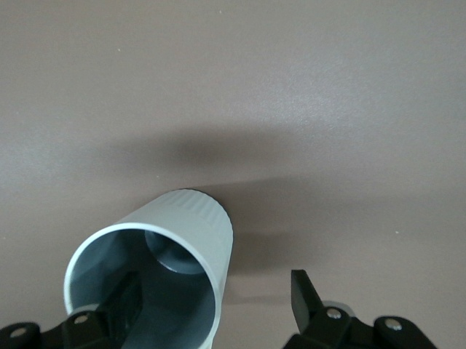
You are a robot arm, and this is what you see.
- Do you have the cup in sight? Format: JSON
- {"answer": true}
